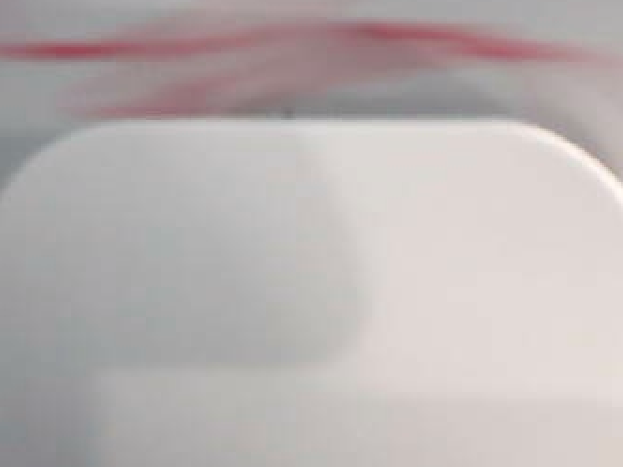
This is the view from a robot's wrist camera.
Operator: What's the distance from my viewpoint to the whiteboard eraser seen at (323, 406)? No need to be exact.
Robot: Depth: 0.08 m.
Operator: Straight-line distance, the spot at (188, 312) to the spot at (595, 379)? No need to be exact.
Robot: 0.04 m
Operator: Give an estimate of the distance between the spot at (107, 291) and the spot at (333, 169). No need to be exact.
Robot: Just about 0.02 m.
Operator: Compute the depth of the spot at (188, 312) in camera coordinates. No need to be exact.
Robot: That's 0.08 m.
